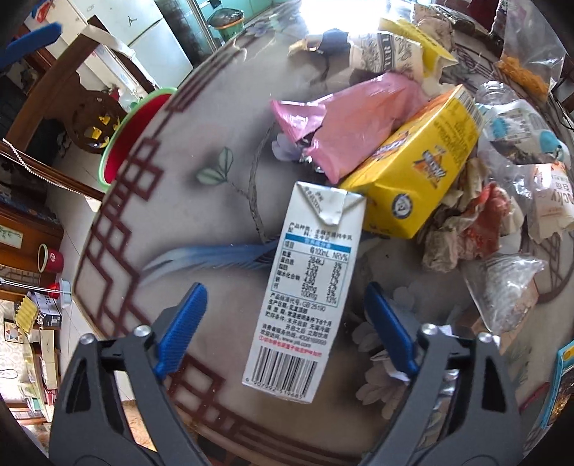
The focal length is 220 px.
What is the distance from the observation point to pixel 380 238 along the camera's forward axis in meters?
0.149

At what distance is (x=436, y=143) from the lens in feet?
0.316

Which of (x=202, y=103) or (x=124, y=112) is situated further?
(x=124, y=112)

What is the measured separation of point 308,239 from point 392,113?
0.133m

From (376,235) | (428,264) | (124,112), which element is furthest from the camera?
(124,112)

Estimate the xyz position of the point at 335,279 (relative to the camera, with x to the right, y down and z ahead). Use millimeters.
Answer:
(22, 25, 97)

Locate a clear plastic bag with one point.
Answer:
(509, 286)

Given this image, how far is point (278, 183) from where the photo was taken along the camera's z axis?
172 millimetres

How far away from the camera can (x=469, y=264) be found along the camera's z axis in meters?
0.130

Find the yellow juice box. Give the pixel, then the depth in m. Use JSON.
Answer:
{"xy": [412, 179], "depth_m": 0.097}

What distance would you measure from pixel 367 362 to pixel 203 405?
0.467 feet

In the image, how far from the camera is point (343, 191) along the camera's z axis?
105 mm

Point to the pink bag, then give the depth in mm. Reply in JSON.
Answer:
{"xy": [352, 118], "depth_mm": 138}

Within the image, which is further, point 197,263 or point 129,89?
point 129,89

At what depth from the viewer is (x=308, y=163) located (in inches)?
6.81

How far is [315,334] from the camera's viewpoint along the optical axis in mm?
92

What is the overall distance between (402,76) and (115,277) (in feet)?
1.142

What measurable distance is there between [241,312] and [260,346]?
61mm

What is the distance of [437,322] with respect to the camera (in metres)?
0.125

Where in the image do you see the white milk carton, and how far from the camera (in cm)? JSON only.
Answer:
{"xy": [304, 301], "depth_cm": 9.7}

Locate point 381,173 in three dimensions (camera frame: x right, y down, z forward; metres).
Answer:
(0.045, -0.024, 0.097)
